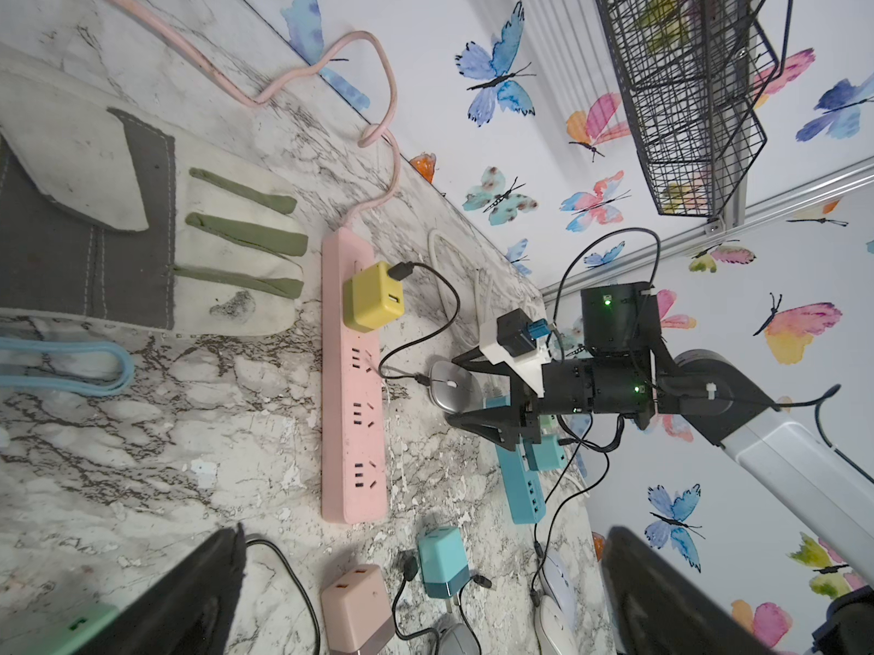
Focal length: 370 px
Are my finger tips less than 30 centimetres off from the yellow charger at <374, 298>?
Yes
